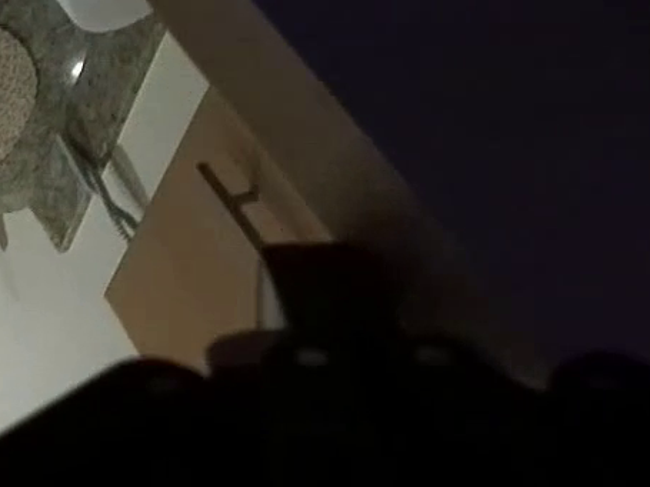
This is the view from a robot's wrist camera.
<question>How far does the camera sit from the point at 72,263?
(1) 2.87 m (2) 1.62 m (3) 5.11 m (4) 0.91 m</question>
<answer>(2)</answer>
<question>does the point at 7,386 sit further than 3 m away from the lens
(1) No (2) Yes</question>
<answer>(1)</answer>
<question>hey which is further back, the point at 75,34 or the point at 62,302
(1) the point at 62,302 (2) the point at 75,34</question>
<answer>(1)</answer>
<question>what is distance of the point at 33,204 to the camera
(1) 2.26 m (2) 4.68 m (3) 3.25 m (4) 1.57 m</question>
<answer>(4)</answer>
